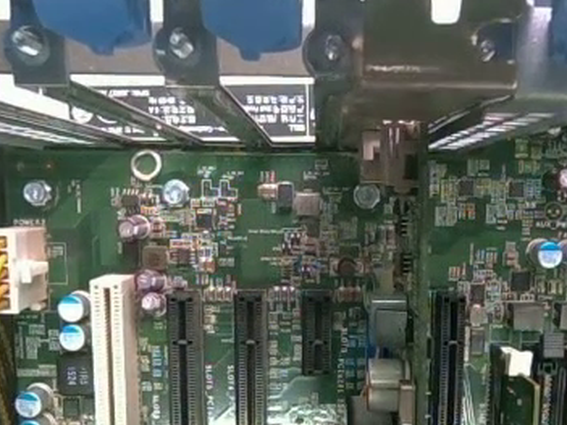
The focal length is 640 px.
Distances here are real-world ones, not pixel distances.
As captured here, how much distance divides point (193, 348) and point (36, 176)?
0.229 feet

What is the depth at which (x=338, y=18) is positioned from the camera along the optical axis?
88 millimetres

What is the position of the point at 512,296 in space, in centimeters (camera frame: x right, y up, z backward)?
(7.3, -2.6, -19.4)

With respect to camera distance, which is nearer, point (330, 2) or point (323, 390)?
point (330, 2)

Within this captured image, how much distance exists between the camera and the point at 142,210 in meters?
0.200

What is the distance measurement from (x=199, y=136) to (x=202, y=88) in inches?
3.33

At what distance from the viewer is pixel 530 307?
192mm

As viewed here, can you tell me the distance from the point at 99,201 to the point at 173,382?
0.197 ft

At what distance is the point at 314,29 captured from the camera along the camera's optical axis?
0.088 metres

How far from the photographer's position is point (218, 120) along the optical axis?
0.135m

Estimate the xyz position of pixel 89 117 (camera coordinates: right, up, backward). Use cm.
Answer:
(-4.1, 2.0, -14.2)

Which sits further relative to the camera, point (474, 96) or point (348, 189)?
point (348, 189)

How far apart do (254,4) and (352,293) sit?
132 mm

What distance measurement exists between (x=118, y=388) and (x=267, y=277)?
56mm

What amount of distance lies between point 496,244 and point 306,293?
62 mm

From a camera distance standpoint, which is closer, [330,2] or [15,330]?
[330,2]

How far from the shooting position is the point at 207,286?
0.199 m

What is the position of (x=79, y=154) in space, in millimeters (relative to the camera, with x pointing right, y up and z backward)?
(-60, 17, -200)

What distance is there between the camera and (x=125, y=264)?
20.0 cm

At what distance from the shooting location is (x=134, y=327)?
0.198 metres

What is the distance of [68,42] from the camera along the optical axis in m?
0.090
